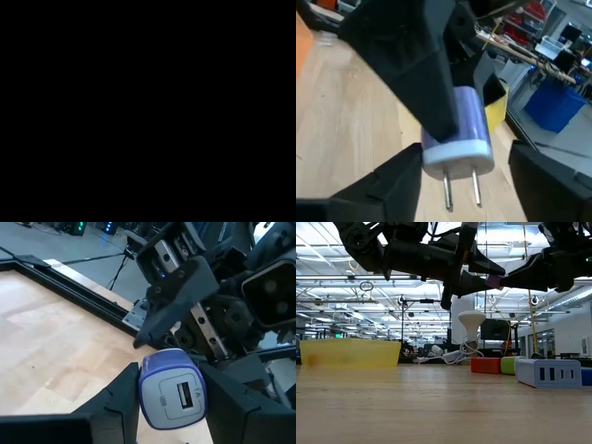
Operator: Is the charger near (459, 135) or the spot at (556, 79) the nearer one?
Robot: the charger near (459, 135)
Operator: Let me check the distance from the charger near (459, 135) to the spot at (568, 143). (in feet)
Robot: 12.0 feet
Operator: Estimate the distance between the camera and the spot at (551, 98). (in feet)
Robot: 10.4 feet
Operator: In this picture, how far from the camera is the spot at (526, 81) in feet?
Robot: 10.9 feet
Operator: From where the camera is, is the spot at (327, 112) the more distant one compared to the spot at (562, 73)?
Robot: no
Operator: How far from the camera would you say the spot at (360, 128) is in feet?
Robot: 1.1 feet
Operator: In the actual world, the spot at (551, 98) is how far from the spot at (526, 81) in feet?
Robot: 1.4 feet
